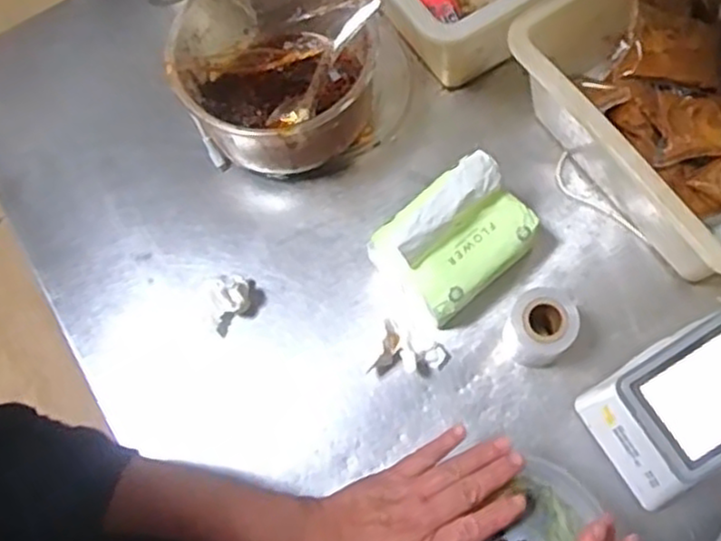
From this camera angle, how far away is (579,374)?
1.966ft

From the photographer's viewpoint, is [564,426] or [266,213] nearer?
[564,426]

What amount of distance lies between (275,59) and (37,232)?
0.27 m

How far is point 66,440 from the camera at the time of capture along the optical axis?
460mm

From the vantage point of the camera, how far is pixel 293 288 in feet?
2.12

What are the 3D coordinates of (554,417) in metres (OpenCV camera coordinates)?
(0.161, 0.121, 0.592)

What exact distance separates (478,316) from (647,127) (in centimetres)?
21.7

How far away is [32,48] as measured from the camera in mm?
777

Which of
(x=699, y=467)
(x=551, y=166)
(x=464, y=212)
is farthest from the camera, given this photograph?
(x=551, y=166)

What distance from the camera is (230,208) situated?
674mm

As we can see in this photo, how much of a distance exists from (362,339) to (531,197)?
0.20m

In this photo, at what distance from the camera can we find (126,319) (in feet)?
2.14

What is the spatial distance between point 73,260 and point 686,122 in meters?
0.55

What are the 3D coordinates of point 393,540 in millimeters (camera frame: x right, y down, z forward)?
(21, 172, 465)

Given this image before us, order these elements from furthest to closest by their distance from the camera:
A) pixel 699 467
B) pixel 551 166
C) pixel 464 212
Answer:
pixel 551 166
pixel 464 212
pixel 699 467

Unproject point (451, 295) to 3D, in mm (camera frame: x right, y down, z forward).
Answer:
(72, 20, 568)

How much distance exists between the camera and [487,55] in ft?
2.17

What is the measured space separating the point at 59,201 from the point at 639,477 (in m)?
0.56

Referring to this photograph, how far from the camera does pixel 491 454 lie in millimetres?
496

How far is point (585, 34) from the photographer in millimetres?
643

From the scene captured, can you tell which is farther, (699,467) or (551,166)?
(551,166)

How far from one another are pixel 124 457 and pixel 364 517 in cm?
15.5
